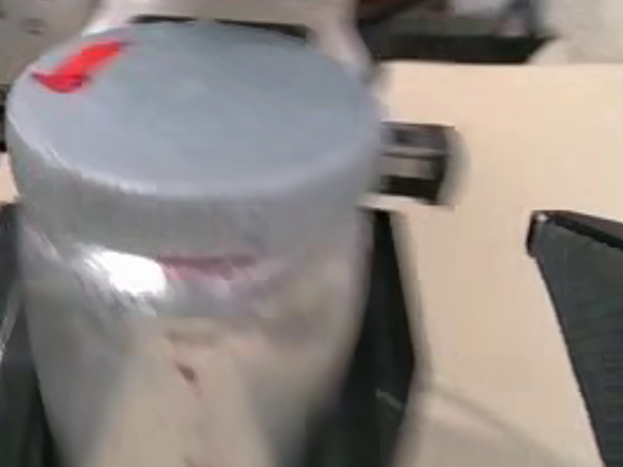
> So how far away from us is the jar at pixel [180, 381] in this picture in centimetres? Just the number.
9.3
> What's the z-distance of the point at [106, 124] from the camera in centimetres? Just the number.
9.4
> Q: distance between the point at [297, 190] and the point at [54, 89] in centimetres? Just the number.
3.2
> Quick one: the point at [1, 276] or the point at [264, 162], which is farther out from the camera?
point at [1, 276]
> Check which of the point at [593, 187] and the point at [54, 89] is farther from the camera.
point at [593, 187]
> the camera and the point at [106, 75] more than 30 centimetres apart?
No
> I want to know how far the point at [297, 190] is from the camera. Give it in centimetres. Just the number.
9.0
